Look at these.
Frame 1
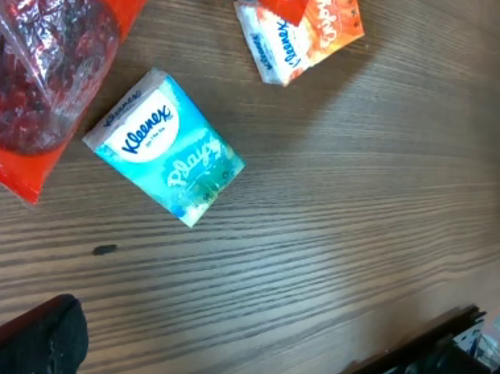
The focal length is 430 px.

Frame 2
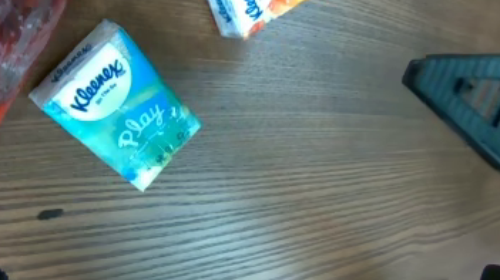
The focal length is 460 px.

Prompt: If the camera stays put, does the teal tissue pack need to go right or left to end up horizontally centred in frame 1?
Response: right

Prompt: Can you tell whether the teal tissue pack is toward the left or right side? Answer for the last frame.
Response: left

